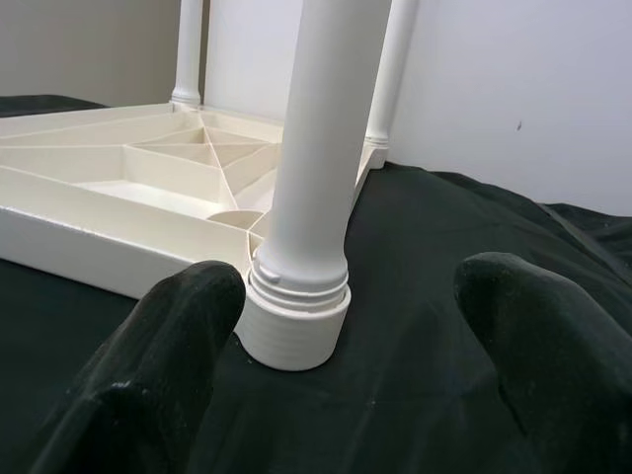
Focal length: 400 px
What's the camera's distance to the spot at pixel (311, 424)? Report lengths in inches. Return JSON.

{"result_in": 6.5}

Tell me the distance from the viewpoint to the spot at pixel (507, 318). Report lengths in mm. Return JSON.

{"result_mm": 82}

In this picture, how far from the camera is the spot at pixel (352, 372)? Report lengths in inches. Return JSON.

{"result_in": 7.7}

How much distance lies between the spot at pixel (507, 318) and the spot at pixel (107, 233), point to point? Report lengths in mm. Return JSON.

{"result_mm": 194}

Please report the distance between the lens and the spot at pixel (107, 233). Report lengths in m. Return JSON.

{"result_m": 0.207}

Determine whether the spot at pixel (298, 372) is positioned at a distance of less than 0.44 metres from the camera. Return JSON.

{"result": true}

